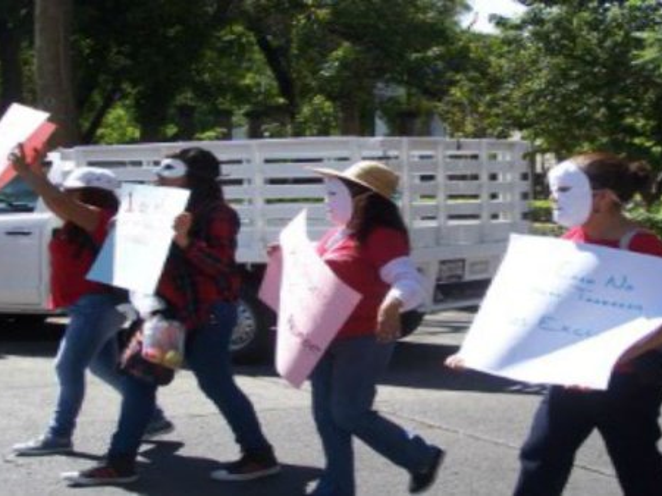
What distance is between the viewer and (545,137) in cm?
2365

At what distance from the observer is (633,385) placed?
423 centimetres

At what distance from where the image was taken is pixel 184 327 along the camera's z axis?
5845 millimetres

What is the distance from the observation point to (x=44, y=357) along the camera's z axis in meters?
10.3

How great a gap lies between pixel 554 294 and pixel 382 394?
4.39 m

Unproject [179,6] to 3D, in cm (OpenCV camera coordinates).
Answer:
(-255, -408, 2196)

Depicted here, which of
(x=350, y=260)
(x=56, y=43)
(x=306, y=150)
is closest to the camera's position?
(x=350, y=260)

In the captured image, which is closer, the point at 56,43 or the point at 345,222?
the point at 345,222

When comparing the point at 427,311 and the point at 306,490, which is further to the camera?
the point at 427,311

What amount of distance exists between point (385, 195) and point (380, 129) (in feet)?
117

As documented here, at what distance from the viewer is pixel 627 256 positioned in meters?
4.14

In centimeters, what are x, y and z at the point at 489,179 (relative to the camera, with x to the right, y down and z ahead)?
(126, -54, 1026)

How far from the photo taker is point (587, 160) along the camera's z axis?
435cm

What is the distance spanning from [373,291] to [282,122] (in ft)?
67.1

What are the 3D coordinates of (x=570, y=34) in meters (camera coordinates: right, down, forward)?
(4.05, -3.62, 21.90)

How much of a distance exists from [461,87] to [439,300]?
17.5m

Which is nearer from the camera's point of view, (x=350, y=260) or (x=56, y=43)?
(x=350, y=260)

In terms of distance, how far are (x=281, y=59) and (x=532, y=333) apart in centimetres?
2638

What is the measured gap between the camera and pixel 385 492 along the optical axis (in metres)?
5.91

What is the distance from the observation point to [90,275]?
240 inches

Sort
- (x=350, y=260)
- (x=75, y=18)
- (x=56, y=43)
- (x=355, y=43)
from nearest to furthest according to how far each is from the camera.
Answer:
1. (x=350, y=260)
2. (x=56, y=43)
3. (x=75, y=18)
4. (x=355, y=43)

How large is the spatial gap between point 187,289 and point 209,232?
10.9 inches

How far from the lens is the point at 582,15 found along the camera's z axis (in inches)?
847
